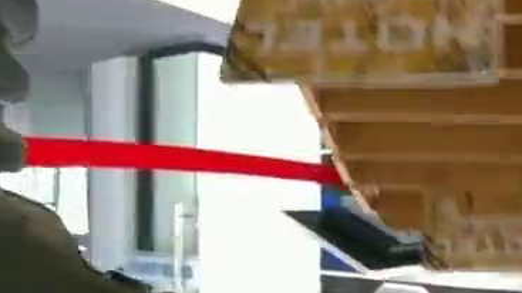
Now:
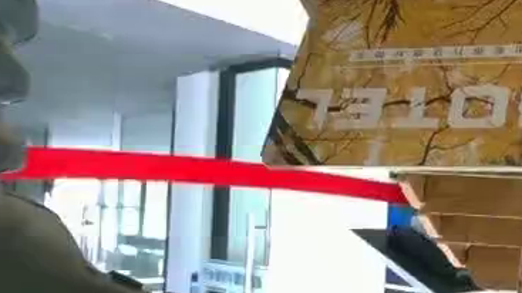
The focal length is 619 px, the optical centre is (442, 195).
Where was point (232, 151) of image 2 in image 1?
[155, 134]
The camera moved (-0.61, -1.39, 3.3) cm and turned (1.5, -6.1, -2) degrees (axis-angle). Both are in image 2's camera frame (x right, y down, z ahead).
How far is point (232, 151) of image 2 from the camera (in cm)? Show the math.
In image 1: (155, 134)
Lens distortion: small
Corrected for the turn = (155, 134) rotated by (-1.5, 6.1, 2) degrees = (234, 144)
Shift in y = 144 − 151 = -7 px, too small to triangulate
Depth ≈ 368.1 cm
